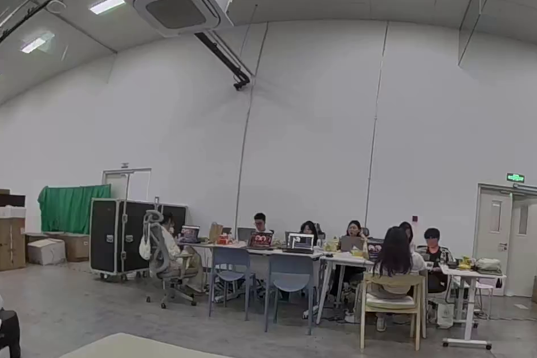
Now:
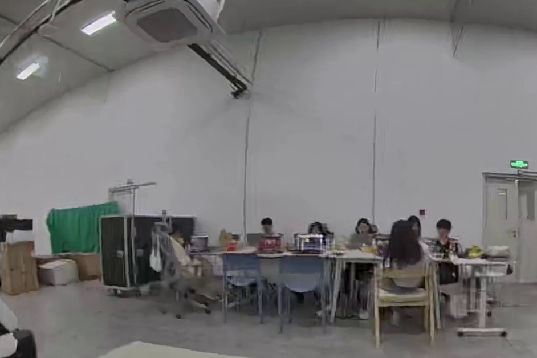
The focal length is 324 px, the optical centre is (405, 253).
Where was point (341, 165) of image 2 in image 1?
[337, 166]
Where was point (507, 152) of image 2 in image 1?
[504, 165]
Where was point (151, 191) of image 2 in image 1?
[145, 177]
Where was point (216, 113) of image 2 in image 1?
[217, 103]
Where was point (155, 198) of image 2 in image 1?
[149, 184]
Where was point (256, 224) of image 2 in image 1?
[248, 218]
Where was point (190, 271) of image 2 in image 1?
[178, 262]
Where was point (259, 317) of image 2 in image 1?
[245, 313]
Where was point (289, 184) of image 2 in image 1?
[284, 181]
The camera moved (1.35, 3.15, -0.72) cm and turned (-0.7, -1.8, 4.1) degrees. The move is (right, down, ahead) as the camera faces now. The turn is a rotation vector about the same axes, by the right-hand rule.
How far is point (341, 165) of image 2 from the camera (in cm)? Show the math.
Match in image 1: (337, 166)
Lens distortion: small
Corrected for the turn = (337, 166) rotated by (0.7, 1.8, -4.1) degrees = (341, 167)
Disparity in y = 167 − 165 = 2 px, too small to triangulate
Depth by eye ≈ 589.2 cm
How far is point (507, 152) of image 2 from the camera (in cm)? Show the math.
Match in image 1: (504, 165)
Lens distortion: too large to triangulate
Depth by eye ≈ 598.4 cm
